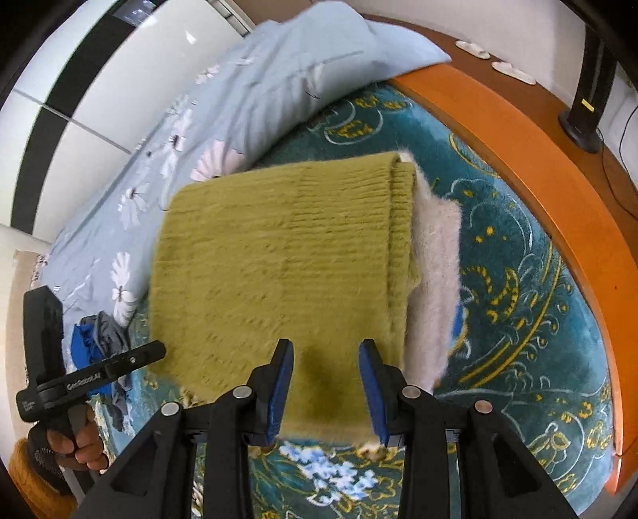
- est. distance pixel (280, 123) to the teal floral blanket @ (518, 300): 16.6 in.
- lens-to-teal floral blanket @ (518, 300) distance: 7.8 in.
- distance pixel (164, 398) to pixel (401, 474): 19.3 in.
